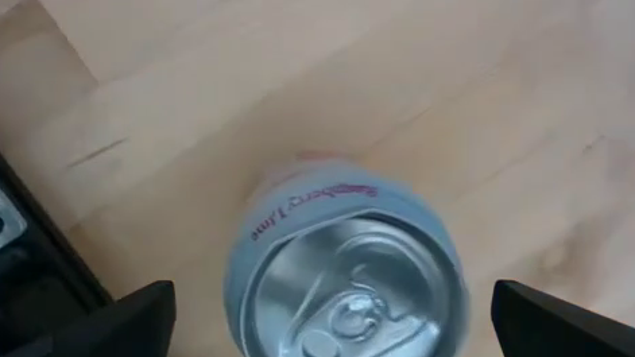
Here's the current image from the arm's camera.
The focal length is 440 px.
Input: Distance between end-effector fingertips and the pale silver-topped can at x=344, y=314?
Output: 0.009 m
